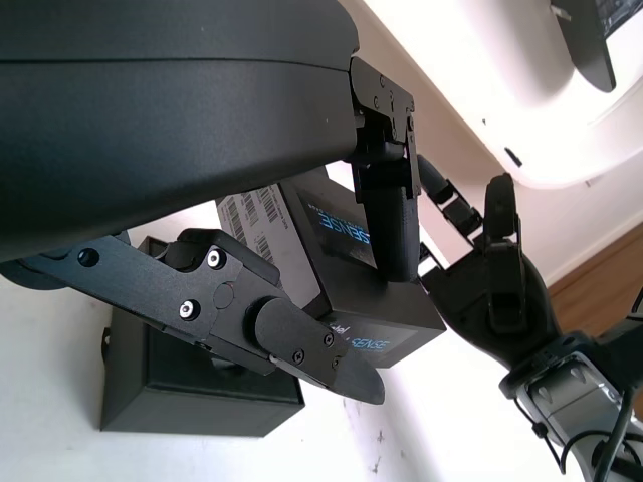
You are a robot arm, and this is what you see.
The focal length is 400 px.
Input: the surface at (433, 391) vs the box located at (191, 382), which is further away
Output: the surface at (433, 391)
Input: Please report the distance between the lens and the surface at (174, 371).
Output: 14.5 centimetres
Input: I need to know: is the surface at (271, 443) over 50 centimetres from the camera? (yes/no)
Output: no
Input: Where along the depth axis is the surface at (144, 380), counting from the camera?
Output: 13.6 centimetres
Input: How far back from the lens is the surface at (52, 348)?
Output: 15.3 centimetres
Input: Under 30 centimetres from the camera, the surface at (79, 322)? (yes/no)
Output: yes
